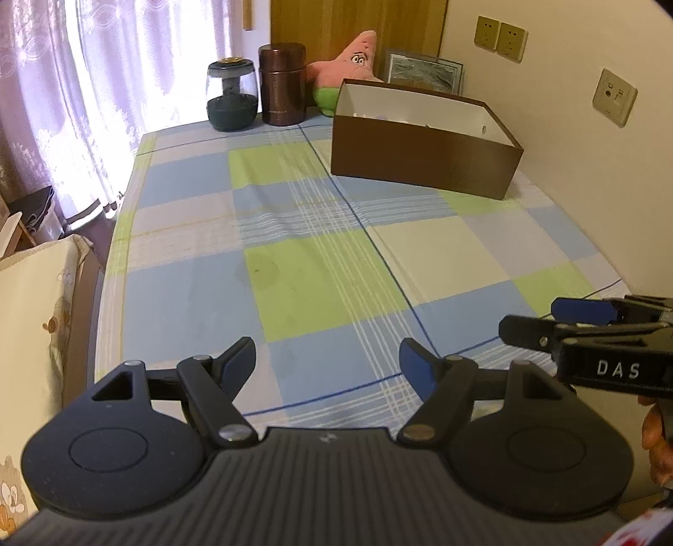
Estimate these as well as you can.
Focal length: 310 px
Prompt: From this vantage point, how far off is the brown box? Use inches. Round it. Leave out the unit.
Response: 18

